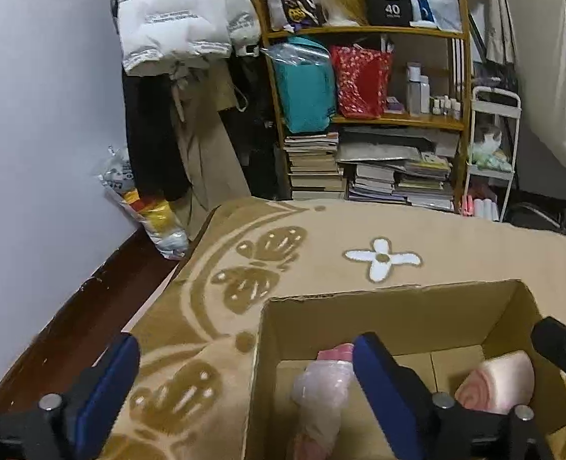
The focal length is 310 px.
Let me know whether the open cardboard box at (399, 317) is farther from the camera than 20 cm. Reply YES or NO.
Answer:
YES.
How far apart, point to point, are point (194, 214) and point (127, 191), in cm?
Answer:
The distance is about 27.1 cm.
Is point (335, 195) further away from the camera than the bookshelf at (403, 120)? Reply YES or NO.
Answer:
YES.
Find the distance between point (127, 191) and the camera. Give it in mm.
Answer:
1007 mm.
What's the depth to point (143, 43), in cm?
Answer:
Roughly 61.2 cm from the viewpoint.
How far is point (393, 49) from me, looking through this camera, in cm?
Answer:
Close to 91.7 cm.
